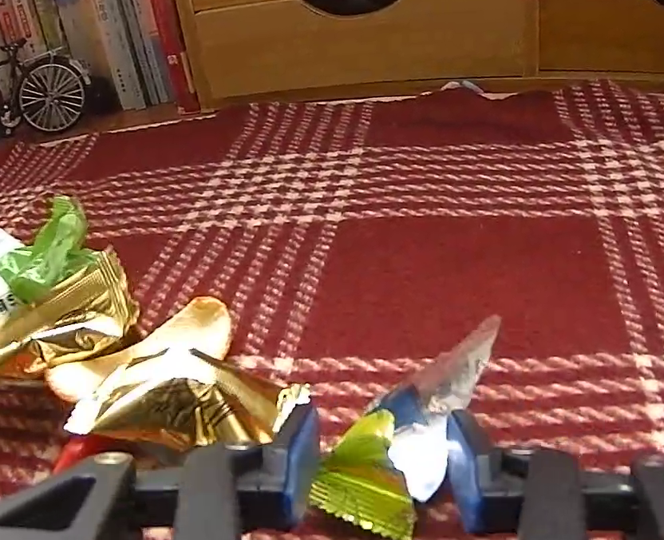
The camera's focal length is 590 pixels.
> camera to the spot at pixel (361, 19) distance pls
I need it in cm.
Depth: 39.0 cm.
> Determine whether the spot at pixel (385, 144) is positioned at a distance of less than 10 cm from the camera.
no
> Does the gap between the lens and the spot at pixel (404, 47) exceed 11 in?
yes
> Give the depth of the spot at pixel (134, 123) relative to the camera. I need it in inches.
Looks like 18.2 in.
